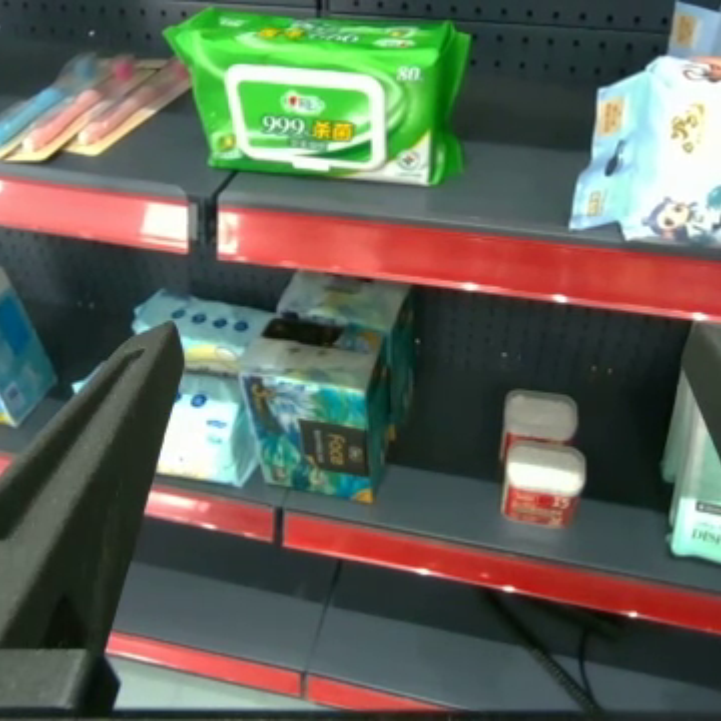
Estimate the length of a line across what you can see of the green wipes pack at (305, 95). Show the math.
Physical size ≈ 18.3 cm
Edges: (195, 89), (451, 104)
Size in the image = √((451 - 195)² + (104 - 89)²) = 256 px
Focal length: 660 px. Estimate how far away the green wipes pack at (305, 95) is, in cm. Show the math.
Depth = focal length × physical size / size in the image = 660 × 18.3 / 256 = 47.2 cm
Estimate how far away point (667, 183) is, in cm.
39.8
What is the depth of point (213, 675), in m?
0.96
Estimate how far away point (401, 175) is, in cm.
48.6
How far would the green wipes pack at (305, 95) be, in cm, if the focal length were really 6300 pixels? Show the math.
Depth = focal length × physical size / size in the image = 6300 × 18.3 / 256 = 450.4 cm
